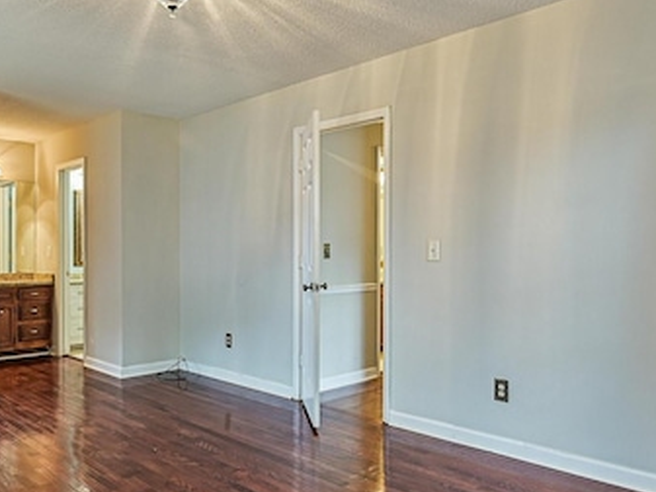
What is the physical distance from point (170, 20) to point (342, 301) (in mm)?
2588

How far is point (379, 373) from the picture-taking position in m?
5.22

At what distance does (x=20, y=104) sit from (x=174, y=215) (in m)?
1.62

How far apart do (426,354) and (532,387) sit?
2.15 ft

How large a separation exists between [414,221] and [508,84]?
0.93 m

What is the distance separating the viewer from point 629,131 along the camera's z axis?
2918 millimetres

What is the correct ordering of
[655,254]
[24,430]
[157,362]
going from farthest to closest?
1. [157,362]
2. [24,430]
3. [655,254]

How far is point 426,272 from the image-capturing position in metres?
3.66

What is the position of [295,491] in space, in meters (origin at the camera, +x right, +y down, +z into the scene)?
(-0.16, 1.16, 2.76)

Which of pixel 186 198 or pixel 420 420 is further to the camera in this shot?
pixel 186 198

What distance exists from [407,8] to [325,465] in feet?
7.95

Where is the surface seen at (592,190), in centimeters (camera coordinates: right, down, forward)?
(127, -27, 302)

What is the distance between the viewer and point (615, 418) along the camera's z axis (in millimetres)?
2939

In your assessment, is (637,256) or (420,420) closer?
(637,256)

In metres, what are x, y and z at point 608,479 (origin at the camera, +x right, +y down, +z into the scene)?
(1.33, 1.12, 2.95)

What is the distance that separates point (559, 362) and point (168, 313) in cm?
352

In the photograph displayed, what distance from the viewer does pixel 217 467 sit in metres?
3.03

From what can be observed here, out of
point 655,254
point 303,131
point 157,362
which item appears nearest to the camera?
point 655,254

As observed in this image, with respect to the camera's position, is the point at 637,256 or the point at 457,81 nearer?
the point at 637,256

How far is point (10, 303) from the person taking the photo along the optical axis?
5.73 meters

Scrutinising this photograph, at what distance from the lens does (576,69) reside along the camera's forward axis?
3.08 m

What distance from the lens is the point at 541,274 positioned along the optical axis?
3.19 meters

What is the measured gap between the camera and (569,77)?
310 centimetres
